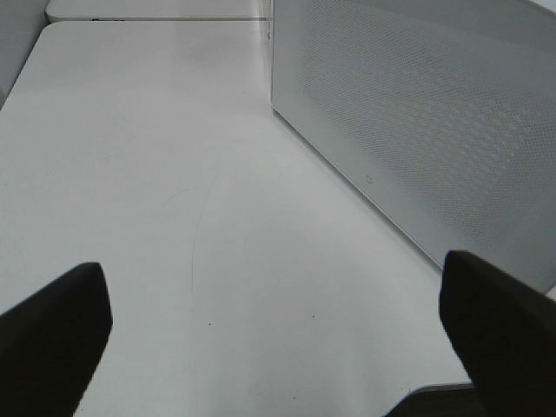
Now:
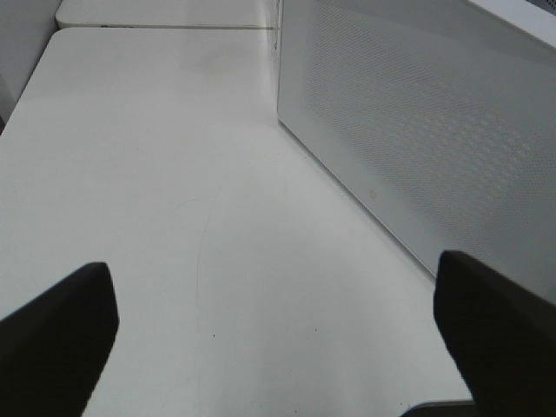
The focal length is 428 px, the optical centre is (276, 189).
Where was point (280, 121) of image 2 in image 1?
[275, 110]
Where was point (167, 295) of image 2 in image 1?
[162, 286]
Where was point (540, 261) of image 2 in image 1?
[541, 240]
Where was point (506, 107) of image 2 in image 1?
[503, 82]
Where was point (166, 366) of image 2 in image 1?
[162, 356]
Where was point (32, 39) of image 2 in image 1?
[22, 33]
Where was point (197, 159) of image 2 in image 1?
[191, 150]
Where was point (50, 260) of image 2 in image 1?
[43, 252]
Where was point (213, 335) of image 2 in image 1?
[210, 325]
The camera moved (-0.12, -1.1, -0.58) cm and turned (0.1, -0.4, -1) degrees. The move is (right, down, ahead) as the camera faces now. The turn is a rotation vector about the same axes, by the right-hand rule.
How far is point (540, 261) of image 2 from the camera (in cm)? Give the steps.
Same point in image 1: (541, 240)
Lens distortion: small
With the camera's turn undone = (541, 240) rotated by (-0.1, 0.4, 1) degrees = (544, 246)
Shift in y = 246 - 261 = -15 px
Pixels from centre = 246 - 189 = 57 px
Depth = (focal length × move down - pixels from centre × move ahead) / shift = (428 × (-1.1) - 57 × (-0.58)) / (-15) = (-470.8 - (-33.06)) / (-15) = -437.74 / (-15) = 29.2 cm
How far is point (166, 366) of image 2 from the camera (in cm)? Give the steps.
Same point in image 1: (162, 356)
Lens distortion: small
With the camera's turn undone = (162, 356) rotated by (-0.1, 0.4, 1) degrees = (162, 355)
Shift in y = 355 - 366 = -11 px
Pixels from centre = 355 - 189 = 166 px
Depth = (focal length × move down - pixels from centre × move ahead) / shift = (428 × (-1.1) - 166 × (-0.58)) / (-11) = (-470.8 - (-96.28)) / (-11) = -374.52 / (-11) = 34.0 cm
